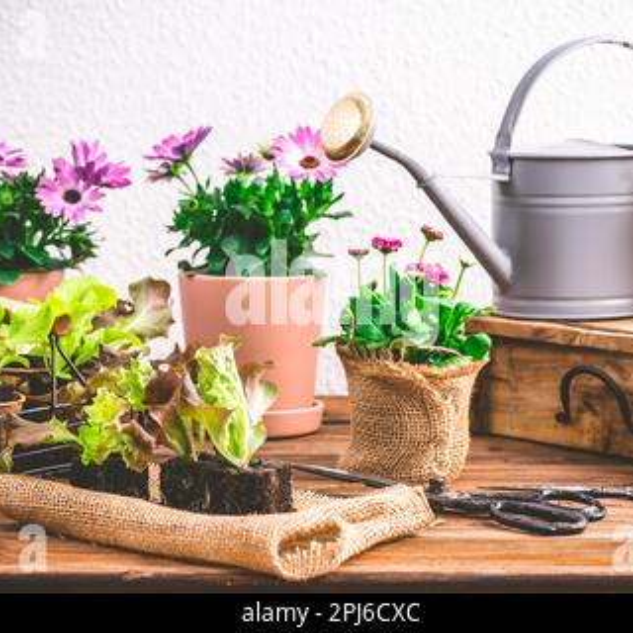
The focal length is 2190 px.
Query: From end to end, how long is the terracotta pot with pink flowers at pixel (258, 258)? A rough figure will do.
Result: My estimate is 1 ft.
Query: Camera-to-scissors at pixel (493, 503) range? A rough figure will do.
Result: The depth is 6 ft.
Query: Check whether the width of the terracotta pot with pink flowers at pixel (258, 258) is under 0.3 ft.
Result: no
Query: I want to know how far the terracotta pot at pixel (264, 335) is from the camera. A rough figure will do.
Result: Looks like 6 ft.
